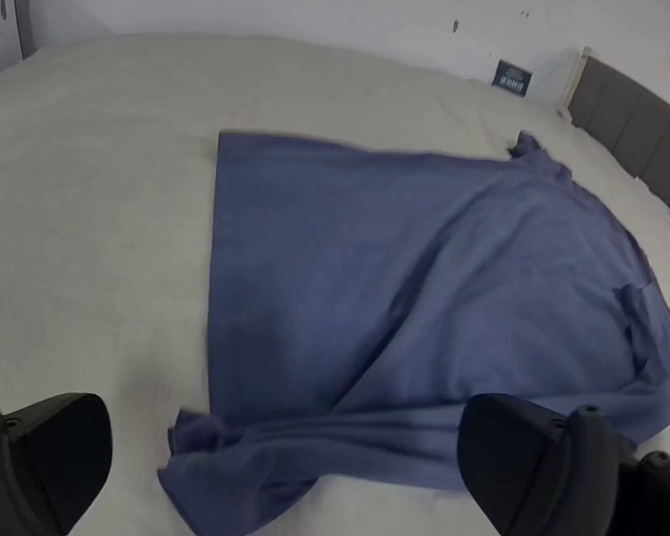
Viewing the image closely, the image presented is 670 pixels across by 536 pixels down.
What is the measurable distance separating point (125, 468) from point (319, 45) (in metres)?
1.08

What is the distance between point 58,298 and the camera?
0.548 feet

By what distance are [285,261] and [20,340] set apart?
0.655 ft

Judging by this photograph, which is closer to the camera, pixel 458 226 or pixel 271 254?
pixel 271 254

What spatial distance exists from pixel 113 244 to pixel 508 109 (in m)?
0.99

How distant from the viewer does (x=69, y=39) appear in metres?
0.68

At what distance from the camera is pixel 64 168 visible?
24.3 cm

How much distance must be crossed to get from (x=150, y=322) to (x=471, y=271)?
0.790ft

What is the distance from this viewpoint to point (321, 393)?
17.9 cm

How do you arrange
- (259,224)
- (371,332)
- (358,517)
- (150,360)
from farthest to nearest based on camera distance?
(259,224) > (371,332) > (150,360) > (358,517)

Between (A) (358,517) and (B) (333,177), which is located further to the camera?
(B) (333,177)

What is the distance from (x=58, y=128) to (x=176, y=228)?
0.28 metres

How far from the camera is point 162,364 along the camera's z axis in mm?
169

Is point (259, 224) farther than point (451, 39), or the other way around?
point (451, 39)

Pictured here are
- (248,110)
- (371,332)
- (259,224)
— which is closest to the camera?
(371,332)

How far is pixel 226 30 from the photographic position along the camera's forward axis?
2.651ft

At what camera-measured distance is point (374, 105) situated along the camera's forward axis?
492 millimetres

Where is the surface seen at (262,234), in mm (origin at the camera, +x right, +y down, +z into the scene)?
(-55, -26, 236)

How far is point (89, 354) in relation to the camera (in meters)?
0.15

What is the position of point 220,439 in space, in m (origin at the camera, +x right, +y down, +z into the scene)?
(-0.056, 0.092, 0.147)

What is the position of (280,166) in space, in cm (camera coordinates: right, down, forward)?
(-5.0, -9.6, 28.8)

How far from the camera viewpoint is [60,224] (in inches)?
7.97

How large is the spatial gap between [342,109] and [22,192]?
440 mm
